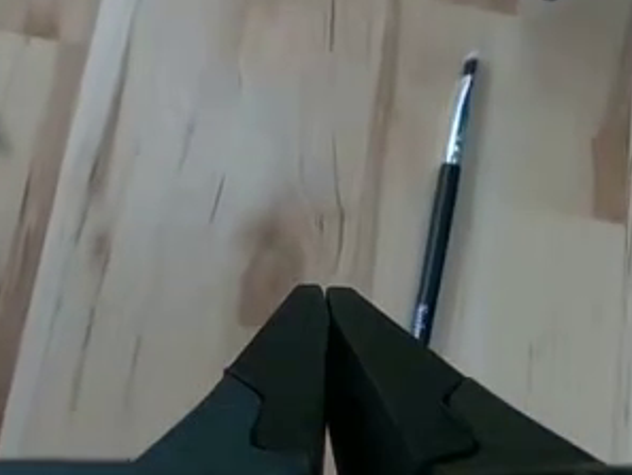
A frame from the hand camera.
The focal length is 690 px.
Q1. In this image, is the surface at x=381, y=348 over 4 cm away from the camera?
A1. Yes

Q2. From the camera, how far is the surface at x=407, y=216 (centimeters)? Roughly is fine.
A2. It's 21 cm away.

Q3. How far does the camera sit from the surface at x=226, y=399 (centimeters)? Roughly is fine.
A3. The surface at x=226, y=399 sits about 7 cm away.

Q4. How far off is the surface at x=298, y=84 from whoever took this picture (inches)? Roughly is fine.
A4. About 8 in from the camera.

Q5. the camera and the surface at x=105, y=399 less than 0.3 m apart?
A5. Yes

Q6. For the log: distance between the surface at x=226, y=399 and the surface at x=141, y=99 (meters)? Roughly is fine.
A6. Straight line: 0.15 m.

